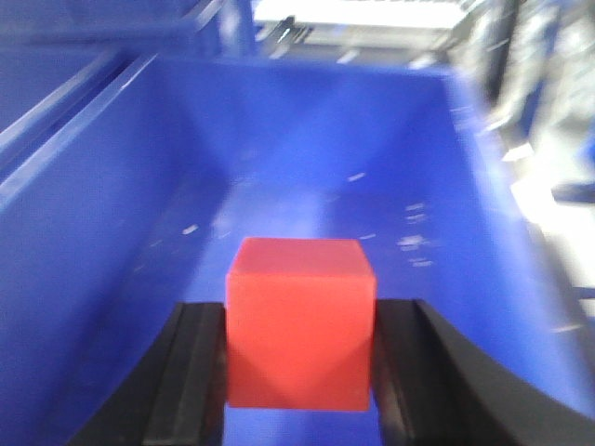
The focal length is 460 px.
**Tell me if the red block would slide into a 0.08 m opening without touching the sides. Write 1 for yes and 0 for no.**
1

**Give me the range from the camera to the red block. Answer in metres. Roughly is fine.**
~0.11 m

